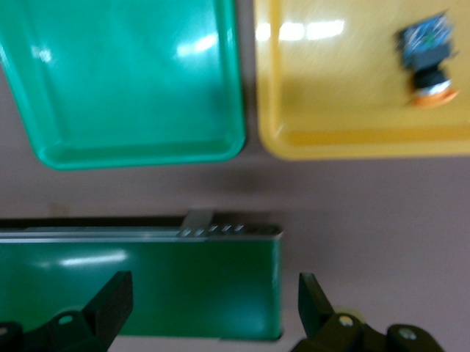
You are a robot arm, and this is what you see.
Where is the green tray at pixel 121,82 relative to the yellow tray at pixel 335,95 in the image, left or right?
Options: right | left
left

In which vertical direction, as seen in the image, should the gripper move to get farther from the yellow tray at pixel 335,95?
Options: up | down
down

